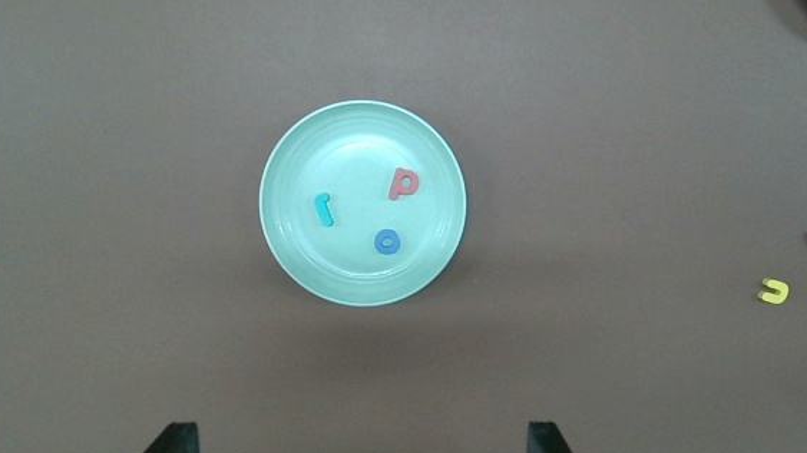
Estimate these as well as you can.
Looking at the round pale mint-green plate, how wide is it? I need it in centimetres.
19.6 cm
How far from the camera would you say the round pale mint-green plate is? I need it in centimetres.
54.2 cm
